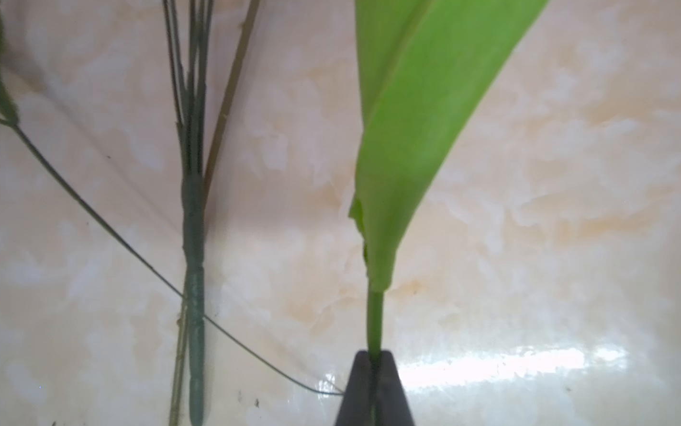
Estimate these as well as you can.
Looking at the surface at (169, 107) and the surface at (522, 135), what sits nearer the lens is the surface at (522, 135).
Measured in 3D, the distance from the surface at (169, 107) to the surface at (631, 88) is 22.6 cm.
The camera sees the surface at (522, 327) at a depth of 15.8 cm.
The depth of the surface at (544, 399) is 16.1 cm.
Seen from the camera, the surface at (631, 88) lies at a depth of 13.5 cm.
